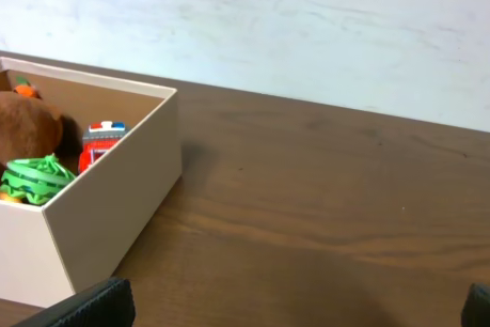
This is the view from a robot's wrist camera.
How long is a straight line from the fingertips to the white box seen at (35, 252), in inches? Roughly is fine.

8 inches

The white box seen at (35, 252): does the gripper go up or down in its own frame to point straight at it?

down

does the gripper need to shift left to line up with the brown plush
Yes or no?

yes

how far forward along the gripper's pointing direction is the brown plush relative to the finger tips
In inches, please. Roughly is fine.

8 inches

